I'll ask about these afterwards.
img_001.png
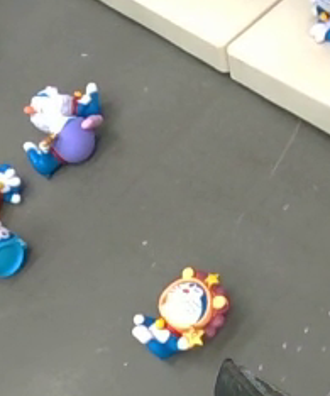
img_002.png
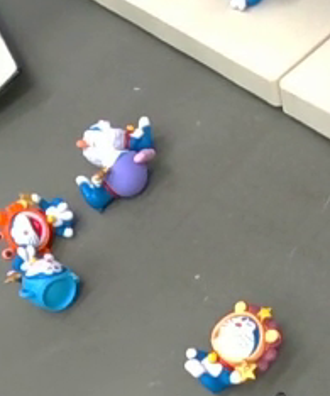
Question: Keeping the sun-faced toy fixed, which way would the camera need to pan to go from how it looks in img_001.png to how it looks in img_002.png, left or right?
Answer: Left.

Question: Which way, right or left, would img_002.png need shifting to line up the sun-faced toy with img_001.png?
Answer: Left.

